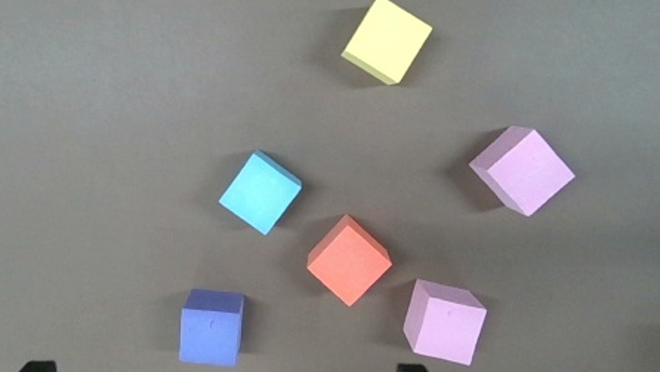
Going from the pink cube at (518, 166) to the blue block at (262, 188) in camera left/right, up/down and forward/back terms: 248mm left, 22mm down and 20mm forward.
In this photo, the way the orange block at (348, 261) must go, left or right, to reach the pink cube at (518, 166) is right.
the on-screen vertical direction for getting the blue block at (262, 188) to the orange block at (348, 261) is down
